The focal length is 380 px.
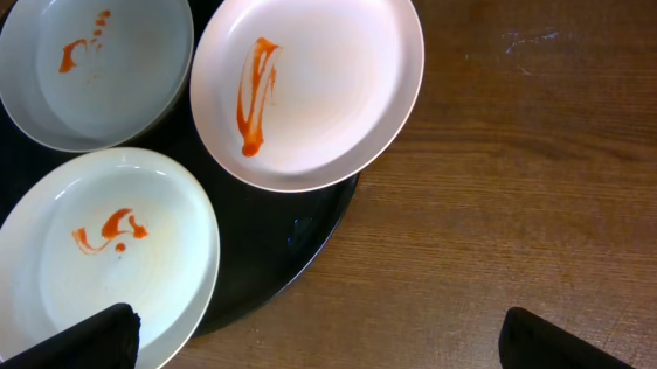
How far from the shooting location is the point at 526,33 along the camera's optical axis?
1.025ft

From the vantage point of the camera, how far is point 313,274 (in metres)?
0.294

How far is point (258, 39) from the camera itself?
31.9 centimetres

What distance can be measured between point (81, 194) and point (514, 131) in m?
0.356

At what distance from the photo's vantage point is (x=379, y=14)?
29.0 cm

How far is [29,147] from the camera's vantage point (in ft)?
1.101

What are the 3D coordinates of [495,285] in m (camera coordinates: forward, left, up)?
(0.280, -0.122, -0.074)

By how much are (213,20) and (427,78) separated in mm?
184

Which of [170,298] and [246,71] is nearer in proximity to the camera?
[170,298]

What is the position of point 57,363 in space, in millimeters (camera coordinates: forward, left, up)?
(66, 49, -32)

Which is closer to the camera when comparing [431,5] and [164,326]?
[164,326]

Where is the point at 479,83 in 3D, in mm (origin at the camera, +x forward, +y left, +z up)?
(309, -122, 81)

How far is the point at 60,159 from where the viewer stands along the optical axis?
331 mm

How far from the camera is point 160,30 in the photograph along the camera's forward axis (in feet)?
1.110

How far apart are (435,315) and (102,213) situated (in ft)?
0.908

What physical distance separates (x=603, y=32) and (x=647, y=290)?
19.9 centimetres

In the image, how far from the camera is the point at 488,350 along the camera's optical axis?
27.2 centimetres

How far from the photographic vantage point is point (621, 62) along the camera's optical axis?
30.0 centimetres

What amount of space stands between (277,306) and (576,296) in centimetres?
21.8

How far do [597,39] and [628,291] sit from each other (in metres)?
0.194

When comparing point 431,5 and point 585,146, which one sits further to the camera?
point 431,5
